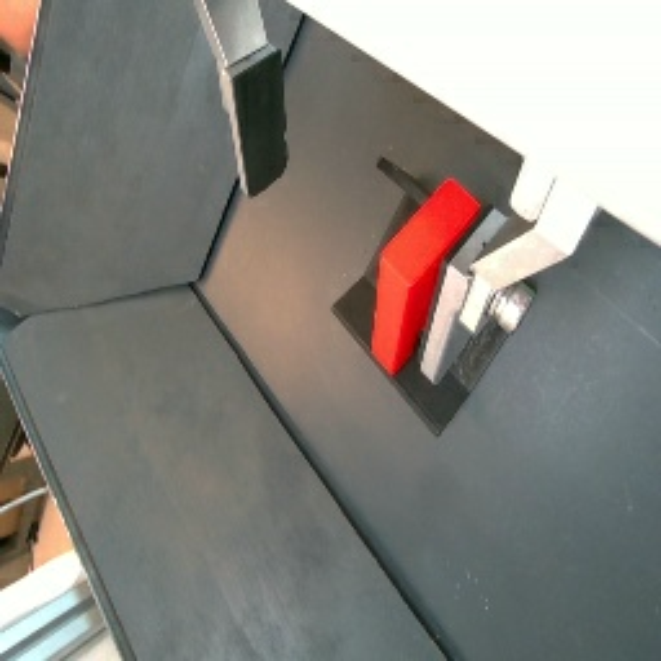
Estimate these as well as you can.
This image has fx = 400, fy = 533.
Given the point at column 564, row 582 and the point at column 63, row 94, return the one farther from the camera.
The point at column 63, row 94
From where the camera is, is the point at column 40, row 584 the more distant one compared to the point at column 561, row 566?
Yep
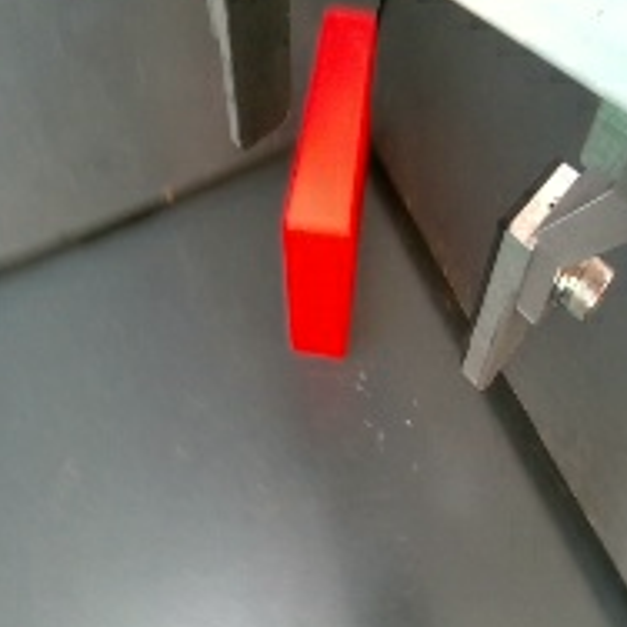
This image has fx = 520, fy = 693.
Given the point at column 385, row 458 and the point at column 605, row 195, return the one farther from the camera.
The point at column 385, row 458
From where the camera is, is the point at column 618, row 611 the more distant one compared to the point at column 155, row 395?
Nope
